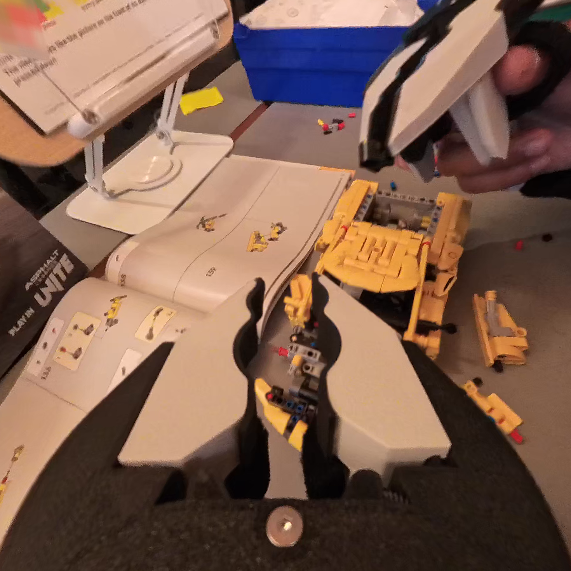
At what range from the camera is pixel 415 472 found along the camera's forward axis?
58 mm

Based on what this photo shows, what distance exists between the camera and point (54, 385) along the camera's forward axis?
0.271 metres

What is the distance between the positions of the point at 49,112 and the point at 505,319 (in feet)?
1.361

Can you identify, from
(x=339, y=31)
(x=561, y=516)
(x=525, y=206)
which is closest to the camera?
(x=561, y=516)

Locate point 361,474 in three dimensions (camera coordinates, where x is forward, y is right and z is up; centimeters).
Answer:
(5.7, 1.5, -3.6)

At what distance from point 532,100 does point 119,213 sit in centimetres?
43.7

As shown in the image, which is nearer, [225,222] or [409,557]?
[409,557]

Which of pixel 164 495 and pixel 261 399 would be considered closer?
pixel 164 495

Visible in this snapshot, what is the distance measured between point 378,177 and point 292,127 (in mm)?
184

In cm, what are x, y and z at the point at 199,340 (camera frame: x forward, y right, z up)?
(9.4, -2.6, -1.7)

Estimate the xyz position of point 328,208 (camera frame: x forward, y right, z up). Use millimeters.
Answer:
(374, 51, 88)

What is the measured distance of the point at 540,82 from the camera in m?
0.143

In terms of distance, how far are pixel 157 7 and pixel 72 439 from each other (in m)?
0.432

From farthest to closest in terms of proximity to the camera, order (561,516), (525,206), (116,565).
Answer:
(525,206) > (561,516) > (116,565)

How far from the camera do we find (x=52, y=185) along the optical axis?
184.8 centimetres

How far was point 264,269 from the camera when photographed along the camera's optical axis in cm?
30.4

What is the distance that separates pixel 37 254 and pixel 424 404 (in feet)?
1.232

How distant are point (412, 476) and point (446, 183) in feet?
1.267

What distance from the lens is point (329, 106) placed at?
0.527 meters

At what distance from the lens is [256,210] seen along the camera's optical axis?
0.391 m

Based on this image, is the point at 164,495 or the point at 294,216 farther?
the point at 294,216

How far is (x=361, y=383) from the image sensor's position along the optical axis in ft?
0.256

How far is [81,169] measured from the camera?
1.888m
